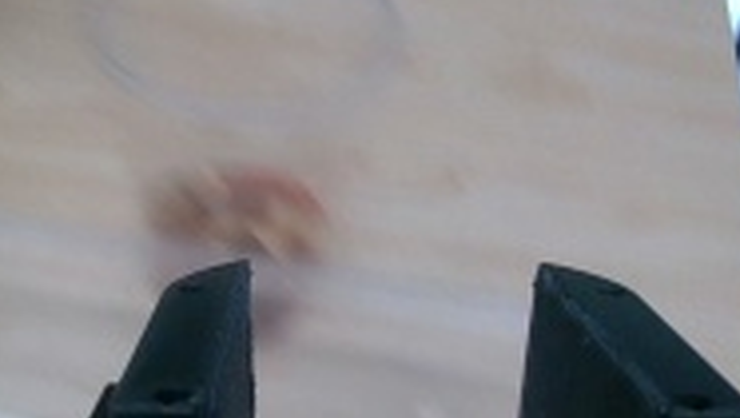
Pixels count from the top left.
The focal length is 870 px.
The vector from the blurred cup at (244, 212) to the point at (662, 272) has a length of 145 mm.
Depth-wise, of the blurred cup at (244, 212) and the point at (718, 216), the nearer is the blurred cup at (244, 212).
From the viewpoint of this photo, the point at (738, 264) is 298 mm away.
The point at (451, 228) has a depth from the camera of 290 mm.
The camera is separated from the point at (415, 141) by 317 mm.
